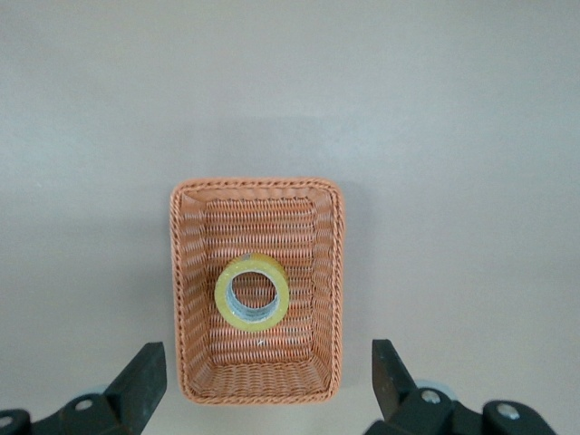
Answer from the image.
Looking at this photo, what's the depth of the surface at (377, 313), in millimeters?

571mm.

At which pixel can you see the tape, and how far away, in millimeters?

(225, 303), 508mm

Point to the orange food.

Orange food not visible.

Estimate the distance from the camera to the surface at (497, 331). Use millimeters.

578mm.

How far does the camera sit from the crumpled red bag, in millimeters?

Not found.

